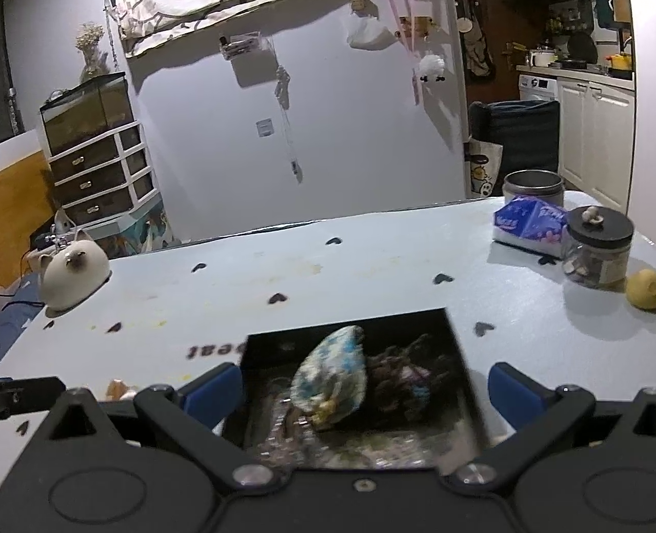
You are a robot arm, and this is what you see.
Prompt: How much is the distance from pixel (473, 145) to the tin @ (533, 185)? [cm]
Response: 79.4cm

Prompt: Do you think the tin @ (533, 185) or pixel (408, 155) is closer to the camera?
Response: the tin @ (533, 185)

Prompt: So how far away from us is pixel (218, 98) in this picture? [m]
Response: 1.203m

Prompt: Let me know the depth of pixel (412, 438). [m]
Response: 0.270m

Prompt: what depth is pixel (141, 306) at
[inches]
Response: 24.0in

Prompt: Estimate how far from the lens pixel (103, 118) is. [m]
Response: 1.049m

